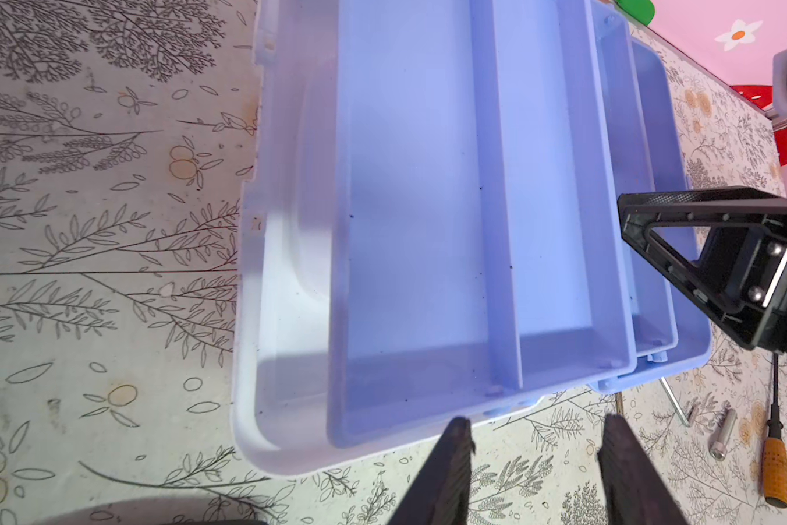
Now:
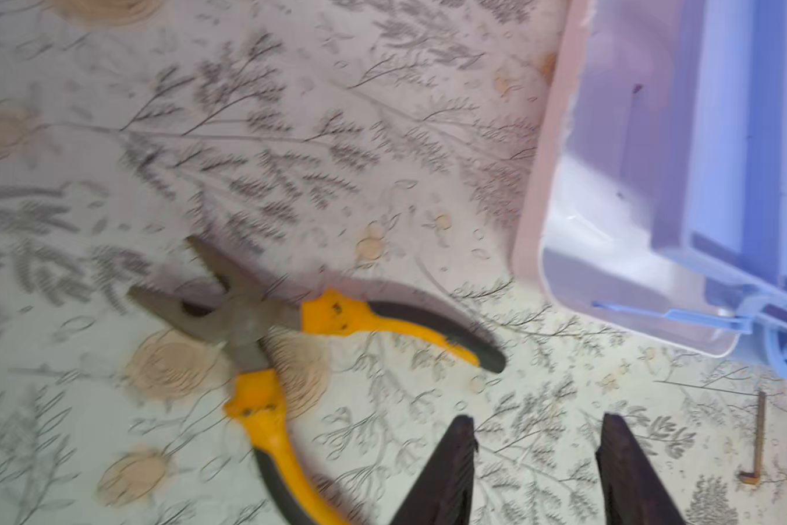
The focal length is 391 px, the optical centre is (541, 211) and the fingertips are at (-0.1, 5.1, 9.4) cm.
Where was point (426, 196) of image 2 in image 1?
[78, 375]
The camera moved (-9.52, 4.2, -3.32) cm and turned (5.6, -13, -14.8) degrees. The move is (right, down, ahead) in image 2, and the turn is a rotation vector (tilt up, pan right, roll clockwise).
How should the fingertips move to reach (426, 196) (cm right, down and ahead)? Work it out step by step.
In image 1: (78, 375)
Lens distortion: small
With the camera's turn undone = (78, 375) rotated by (-5.6, 13, 14.8) degrees = (215, 289)
Parallax in x = 215 - 426 = -211 px
Pixels from centre = 215 - 541 = -326 px
Depth = (focal length * move right - pixels from centre * move ahead) / parallax = (391 * (-9.52) - (-326) * (-3.32)) / (-211) = (-3722.32 - 1082.32) / (-211) = -4804.64 / (-211) = 22.8 cm
Right of the camera = (x - centre x) * depth / focal length = (426 - 541) * 22.8 / 391 = -6.7 cm
Down from the camera = (y - centre y) * depth / focal length = (196 - 211) * 22.8 / 391 = -0.9 cm
From the fingertips = (right, down, depth) - fingertips = (-6.7, -0.9, 22.8) - (-0.1, 5.1, 9.4) = (-6.6, -6.0, 13.4) cm
Between the fingers? no
